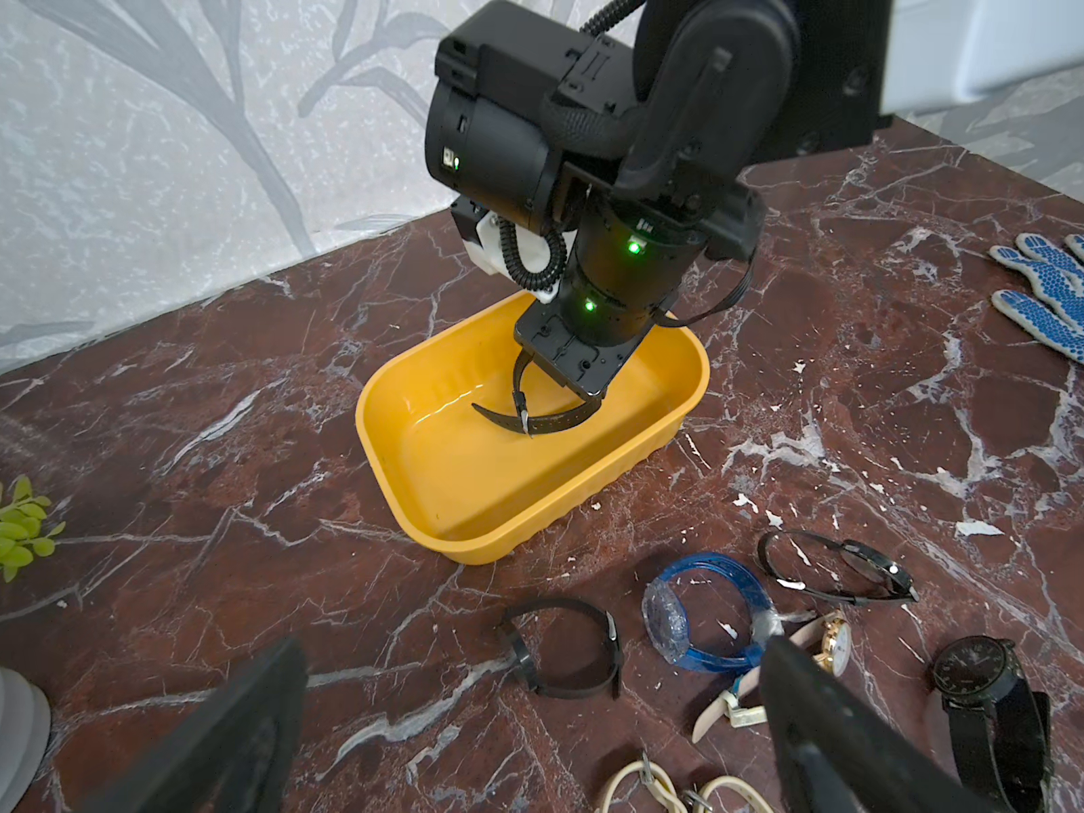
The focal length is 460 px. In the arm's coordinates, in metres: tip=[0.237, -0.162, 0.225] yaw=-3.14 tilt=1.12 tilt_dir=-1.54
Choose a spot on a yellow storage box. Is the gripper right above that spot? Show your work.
Yellow storage box: at (494, 536)
Spot straight below the gripper: (558, 735)
Offset right in the image: about -0.034 m
Offset up in the image: about 0.087 m
Image right, in the arm's axes = (cos(yaw), sin(yaw)) = (cos(-3.14), sin(-3.14)) = (-1.000, -0.002)
Image up, in the arm's axes = (-sin(yaw), cos(yaw)) = (0.002, -1.000)
Move = offset right * image right + offset up * image up = -0.034 * (-1.000, -0.002) + 0.087 * (0.002, -1.000) = (0.034, -0.087) m
Goal = tip + move = (0.237, -0.162) + (0.034, -0.087) = (0.271, -0.249) m
Length of the move = sqrt(0.034^2 + (-0.087)^2) = 0.093 m
Lined up (within 0.02 m)? 0.093 >= 0.02, so no
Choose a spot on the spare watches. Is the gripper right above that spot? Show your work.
Spare watches: at (564, 655)
Spot straight below the gripper: (558, 735)
Offset right in the image: about 0.005 m
Offset up in the image: about 0.040 m
Image right, in the arm's axes = (cos(yaw), sin(yaw)) = (cos(-3.14), sin(-3.14)) = (-1.000, -0.002)
Image up, in the arm's axes = (-sin(yaw), cos(yaw)) = (0.002, -1.000)
Move = offset right * image right + offset up * image up = 0.005 * (-1.000, -0.002) + 0.040 * (0.002, -1.000) = (-0.005, -0.040) m
Goal = tip + move = (0.237, -0.162) + (-0.005, -0.040) = (0.232, -0.202) m
Length of the move = sqrt((-0.005)^2 + (-0.040)^2) = 0.040 m
Lined up (within 0.02 m)? 0.040 >= 0.02, so no
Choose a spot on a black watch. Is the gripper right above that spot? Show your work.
Black watch: at (522, 421)
Spot straight below the gripper: (558, 735)
Offset right in the image: about -0.023 m
Offset up in the image: about 0.189 m
Image right, in the arm's axes = (cos(yaw), sin(yaw)) = (cos(-3.14), sin(-3.14)) = (-1.000, -0.002)
Image up, in the arm's axes = (-sin(yaw), cos(yaw)) = (0.002, -1.000)
Move = offset right * image right + offset up * image up = -0.023 * (-1.000, -0.002) + 0.189 * (0.002, -1.000) = (0.023, -0.189) m
Goal = tip + move = (0.237, -0.162) + (0.023, -0.189) = (0.260, -0.351) m
Length of the move = sqrt(0.023^2 + (-0.189)^2) = 0.190 m
Lined up (within 0.02 m)? 0.190 >= 0.02, so no
